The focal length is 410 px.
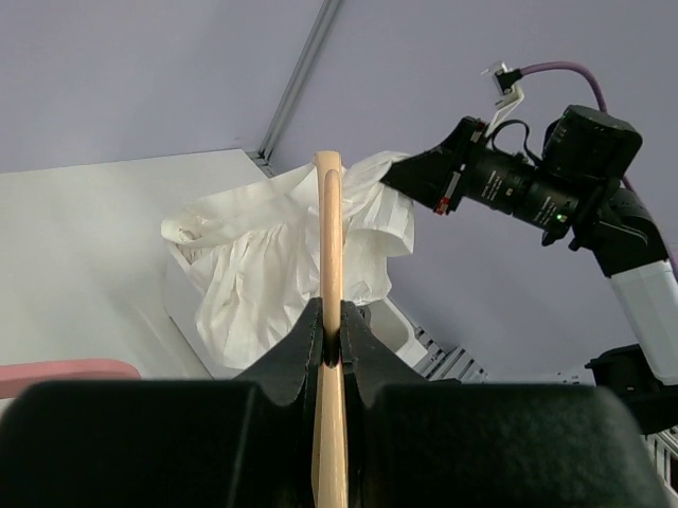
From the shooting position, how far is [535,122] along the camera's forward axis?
0.76m

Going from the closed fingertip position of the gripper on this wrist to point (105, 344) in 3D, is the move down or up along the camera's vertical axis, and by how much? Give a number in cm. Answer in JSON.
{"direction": "down", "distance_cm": 10.7}

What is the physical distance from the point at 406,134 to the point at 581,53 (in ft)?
1.16

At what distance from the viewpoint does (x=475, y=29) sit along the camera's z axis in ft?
2.53

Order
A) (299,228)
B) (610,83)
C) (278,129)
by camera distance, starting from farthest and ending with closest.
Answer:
(278,129)
(610,83)
(299,228)

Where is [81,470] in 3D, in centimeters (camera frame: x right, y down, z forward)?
(-1.9, 1.6, 3.0)

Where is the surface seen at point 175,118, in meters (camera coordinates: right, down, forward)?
(-0.350, -0.297, 0.870)

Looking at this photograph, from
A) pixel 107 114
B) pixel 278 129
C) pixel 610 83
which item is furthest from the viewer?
pixel 278 129

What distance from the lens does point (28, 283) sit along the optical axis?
0.60m

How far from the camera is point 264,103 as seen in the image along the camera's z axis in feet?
3.38

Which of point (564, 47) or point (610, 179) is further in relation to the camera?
point (564, 47)

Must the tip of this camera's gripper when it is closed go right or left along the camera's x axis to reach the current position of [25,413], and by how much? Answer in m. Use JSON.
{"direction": "left", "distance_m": 0.024}

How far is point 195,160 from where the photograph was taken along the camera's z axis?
0.97 m

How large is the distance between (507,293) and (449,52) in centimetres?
50.8

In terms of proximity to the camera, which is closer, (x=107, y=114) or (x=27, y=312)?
(x=27, y=312)

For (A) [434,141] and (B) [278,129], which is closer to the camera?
(A) [434,141]

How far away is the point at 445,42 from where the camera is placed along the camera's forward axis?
80.9 cm

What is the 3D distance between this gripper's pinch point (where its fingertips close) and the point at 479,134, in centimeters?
32.8

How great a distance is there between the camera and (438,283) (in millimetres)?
969

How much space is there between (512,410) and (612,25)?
842 mm

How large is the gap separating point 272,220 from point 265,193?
4.3cm

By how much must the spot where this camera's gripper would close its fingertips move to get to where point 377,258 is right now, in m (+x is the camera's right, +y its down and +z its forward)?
(0.044, -0.018, 0.316)

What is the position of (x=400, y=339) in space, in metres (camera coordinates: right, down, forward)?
(0.099, 0.134, 0.679)

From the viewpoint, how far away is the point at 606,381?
532 millimetres

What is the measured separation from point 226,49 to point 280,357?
88.7 centimetres

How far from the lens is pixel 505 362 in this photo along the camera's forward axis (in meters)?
0.92

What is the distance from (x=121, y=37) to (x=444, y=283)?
0.79m
